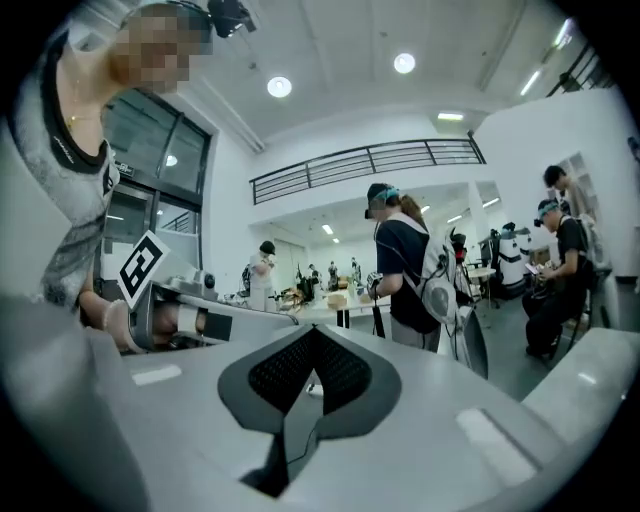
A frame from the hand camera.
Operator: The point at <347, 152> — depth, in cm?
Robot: About 312 cm
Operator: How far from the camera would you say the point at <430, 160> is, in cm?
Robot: About 264 cm
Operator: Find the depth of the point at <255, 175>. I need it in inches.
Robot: About 148 in
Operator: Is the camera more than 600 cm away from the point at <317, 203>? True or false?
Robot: False
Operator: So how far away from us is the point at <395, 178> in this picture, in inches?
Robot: About 108 in
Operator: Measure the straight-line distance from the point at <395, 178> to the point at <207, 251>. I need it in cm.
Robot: About 393 cm
